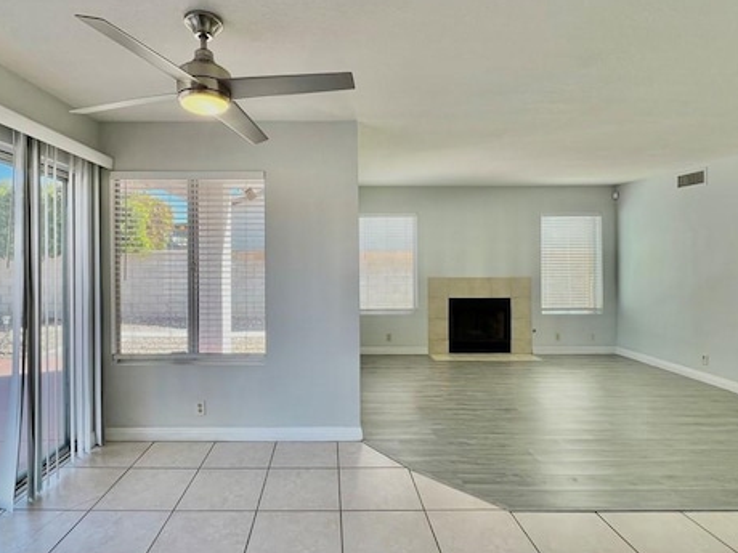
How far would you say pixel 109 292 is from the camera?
134 inches

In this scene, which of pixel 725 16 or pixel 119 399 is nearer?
pixel 725 16

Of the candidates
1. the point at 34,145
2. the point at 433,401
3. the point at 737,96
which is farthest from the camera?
the point at 433,401

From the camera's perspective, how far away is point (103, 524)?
7.85 feet

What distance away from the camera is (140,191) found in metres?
3.43

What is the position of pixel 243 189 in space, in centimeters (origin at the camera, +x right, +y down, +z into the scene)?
(-105, -71, 351)

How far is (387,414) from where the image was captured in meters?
4.39

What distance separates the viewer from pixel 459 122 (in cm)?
372

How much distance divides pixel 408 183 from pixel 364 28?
15.4 ft

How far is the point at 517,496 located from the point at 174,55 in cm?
333

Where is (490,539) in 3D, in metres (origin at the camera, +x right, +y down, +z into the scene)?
(0.63, 1.40, 2.48)

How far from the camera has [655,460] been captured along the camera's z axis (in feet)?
11.7

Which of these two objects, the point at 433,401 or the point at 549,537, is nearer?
the point at 549,537

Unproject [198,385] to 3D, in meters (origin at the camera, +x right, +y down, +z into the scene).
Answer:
(-1.42, 0.89, 3.52)

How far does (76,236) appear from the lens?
302cm

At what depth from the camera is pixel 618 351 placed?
24.2ft

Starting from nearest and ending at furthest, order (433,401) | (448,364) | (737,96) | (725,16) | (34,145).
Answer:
(725,16) → (34,145) → (737,96) → (433,401) → (448,364)

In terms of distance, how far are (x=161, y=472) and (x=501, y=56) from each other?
344 centimetres

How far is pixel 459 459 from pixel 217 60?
10.5 ft

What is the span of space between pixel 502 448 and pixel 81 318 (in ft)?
11.2

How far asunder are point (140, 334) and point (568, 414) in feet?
13.3

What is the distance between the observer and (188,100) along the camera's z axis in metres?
1.78

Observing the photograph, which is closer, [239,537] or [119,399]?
[239,537]
